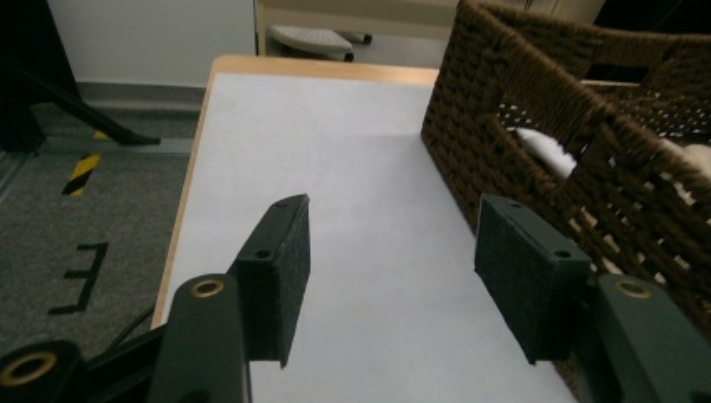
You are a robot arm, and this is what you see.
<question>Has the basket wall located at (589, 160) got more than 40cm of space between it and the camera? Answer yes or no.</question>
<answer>No.</answer>
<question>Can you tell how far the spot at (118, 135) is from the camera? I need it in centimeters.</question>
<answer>114.5cm.</answer>
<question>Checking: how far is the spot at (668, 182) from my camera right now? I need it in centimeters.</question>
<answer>14.1cm.</answer>
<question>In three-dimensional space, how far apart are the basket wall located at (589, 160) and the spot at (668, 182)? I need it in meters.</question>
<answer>0.036m.</answer>
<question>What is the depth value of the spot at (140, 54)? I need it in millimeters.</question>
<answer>1274mm.</answer>
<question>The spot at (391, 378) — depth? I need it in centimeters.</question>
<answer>18.7cm.</answer>
